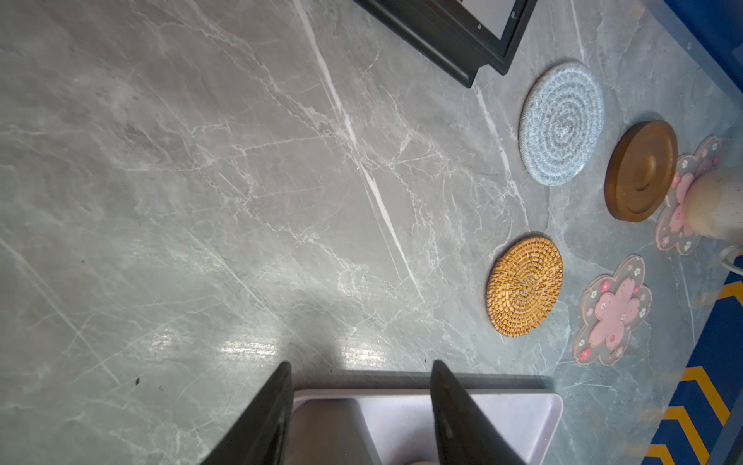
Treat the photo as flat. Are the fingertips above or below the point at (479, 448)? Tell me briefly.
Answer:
In the photo, the fingertips are above the point at (479, 448).
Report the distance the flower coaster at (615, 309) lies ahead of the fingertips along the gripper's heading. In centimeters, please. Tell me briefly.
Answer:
Roughly 20.7 cm ahead of the tips.
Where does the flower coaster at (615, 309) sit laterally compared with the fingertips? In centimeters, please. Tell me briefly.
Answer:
My estimate is 34.4 cm right.
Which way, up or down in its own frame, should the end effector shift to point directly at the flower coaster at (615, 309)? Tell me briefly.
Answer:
It's down in the gripper's frame.
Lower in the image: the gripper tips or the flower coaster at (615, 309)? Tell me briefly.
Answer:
The gripper tips are lower in the image.
